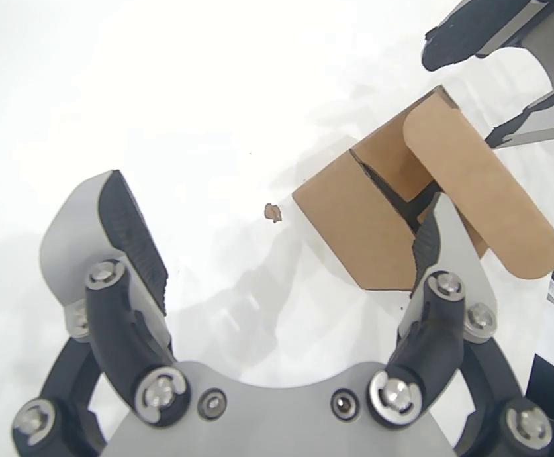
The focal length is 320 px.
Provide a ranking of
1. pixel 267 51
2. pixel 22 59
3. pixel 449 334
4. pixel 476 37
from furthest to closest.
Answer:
pixel 267 51 → pixel 22 59 → pixel 476 37 → pixel 449 334

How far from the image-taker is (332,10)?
26.6 cm

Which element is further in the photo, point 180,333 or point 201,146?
point 201,146

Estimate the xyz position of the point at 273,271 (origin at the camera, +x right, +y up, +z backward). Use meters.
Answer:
(-0.002, -0.027, -0.206)

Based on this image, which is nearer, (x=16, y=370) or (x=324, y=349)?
(x=16, y=370)

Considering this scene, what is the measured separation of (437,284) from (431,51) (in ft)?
0.404

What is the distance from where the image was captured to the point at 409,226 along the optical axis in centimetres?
15.9

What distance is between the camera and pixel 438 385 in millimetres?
66

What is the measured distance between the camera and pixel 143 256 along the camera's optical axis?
0.317 feet

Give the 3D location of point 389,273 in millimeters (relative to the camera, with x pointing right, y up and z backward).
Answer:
(67, -26, -191)

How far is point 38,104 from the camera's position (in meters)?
0.177

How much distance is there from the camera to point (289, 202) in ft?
0.714

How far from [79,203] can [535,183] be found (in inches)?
15.06

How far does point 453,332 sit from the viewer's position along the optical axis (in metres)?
0.073

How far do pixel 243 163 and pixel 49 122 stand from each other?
120mm

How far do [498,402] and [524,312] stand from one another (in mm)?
248

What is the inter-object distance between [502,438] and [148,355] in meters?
0.074

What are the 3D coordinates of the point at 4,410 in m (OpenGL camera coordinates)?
(-0.127, -0.085, -0.152)

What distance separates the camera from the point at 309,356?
0.203 metres

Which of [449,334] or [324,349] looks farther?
[324,349]

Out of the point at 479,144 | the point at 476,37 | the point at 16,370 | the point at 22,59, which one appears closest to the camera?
the point at 479,144

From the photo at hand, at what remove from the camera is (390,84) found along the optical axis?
269 mm

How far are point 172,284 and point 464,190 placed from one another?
0.154 m
